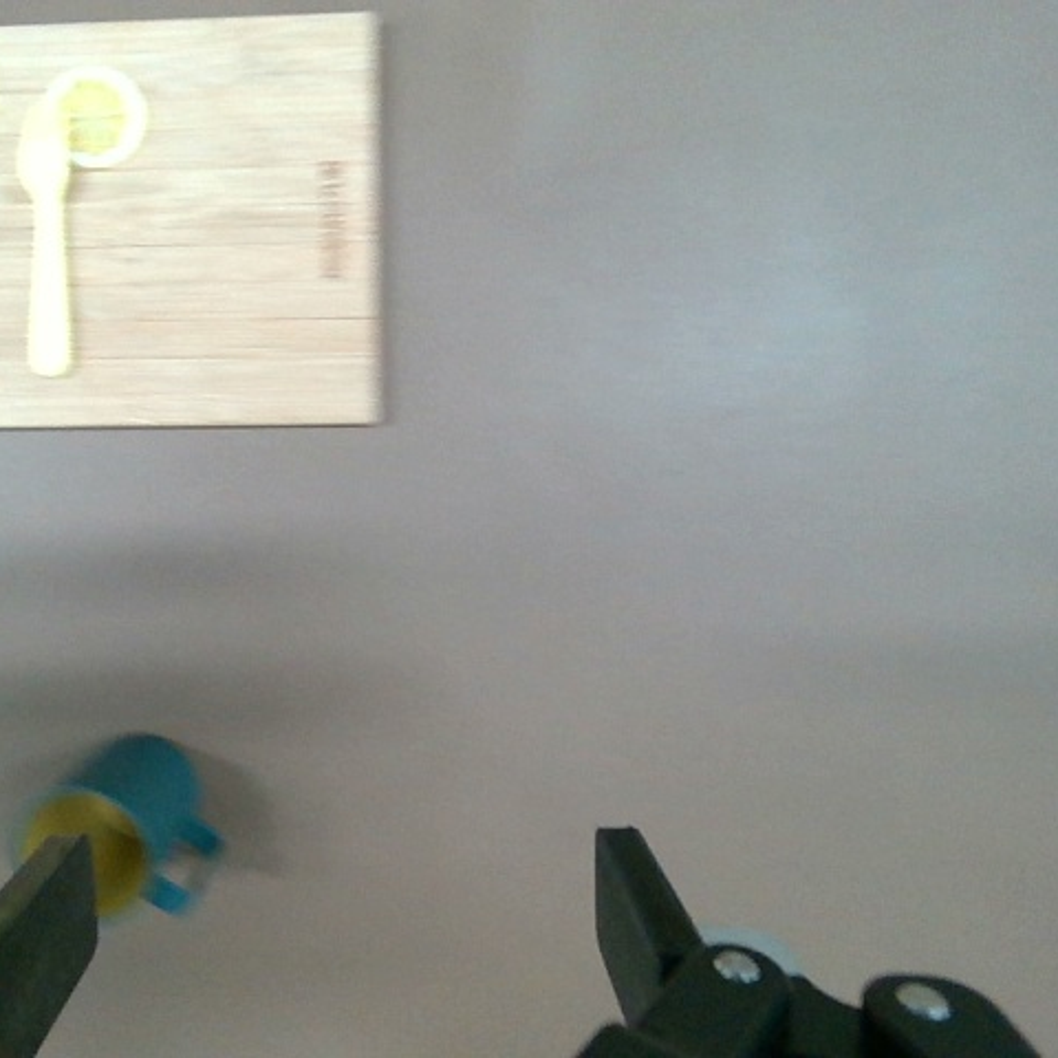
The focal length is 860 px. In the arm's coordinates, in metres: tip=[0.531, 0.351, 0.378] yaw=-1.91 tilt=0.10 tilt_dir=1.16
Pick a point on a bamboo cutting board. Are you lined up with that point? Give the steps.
Bamboo cutting board: at (221, 252)
Where the gripper would land: (442, 561)
Gap right in the picture ≈ -0.128 m
Gap up in the picture ≈ 0.189 m
Picture right, in the arm's axes = (cos(yaw), sin(yaw)) = (cos(-1.91), sin(-1.91)) = (-0.333, -0.943)
Picture up, in the arm's axes = (-sin(yaw), cos(yaw)) = (0.943, -0.333)
Move = gap right * picture right + gap up * picture up = -0.128 * (-0.333, -0.943) + 0.189 * (0.943, -0.333) = (0.221, 0.058) m
Target = tip + move = (0.531, 0.351) + (0.221, 0.058) = (0.752, 0.409) m
Length of the move = sqrt(0.221^2 + 0.058^2) = 0.228 m
Lined up (within 0.02 m)? 0.228 >= 0.02, so no
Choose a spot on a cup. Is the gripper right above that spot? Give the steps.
Cup: at (133, 794)
Where the gripper would land: (442, 561)
Gap right in the picture ≈ -0.173 m
Gap up in the picture ≈ -0.122 m
Picture right, in the arm's axes = (cos(yaw), sin(yaw)) = (cos(-1.91), sin(-1.91)) = (-0.333, -0.943)
Picture up, in the arm's axes = (-sin(yaw), cos(yaw)) = (0.943, -0.333)
Move = gap right * picture right + gap up * picture up = -0.173 * (-0.333, -0.943) + (-0.122) * (0.943, -0.333) = (-0.057, 0.204) m
Target = tip + move = (0.531, 0.351) + (-0.057, 0.204) = (0.474, 0.555) m
Length of the move = sqrt((-0.057)^2 + 0.204^2) = 0.212 m
Lined up (within 0.02 m)? 0.212 >= 0.02, so no
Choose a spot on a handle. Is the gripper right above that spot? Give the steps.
Handle: at (51, 320)
Where the gripper would land: (442, 561)
Gap right in the picture ≈ -0.234 m
Gap up in the picture ≈ 0.152 m
Picture right, in the arm's axes = (cos(yaw), sin(yaw)) = (cos(-1.91), sin(-1.91)) = (-0.333, -0.943)
Picture up, in the arm's axes = (-sin(yaw), cos(yaw)) = (0.943, -0.333)
Move = gap right * picture right + gap up * picture up = -0.234 * (-0.333, -0.943) + 0.152 * (0.943, -0.333) = (0.221, 0.170) m
Target = tip + move = (0.531, 0.351) + (0.221, 0.170) = (0.752, 0.521) m
Length of the move = sqrt(0.221^2 + 0.170^2) = 0.279 m
Lined up (within 0.02 m)? 0.279 >= 0.02, so no
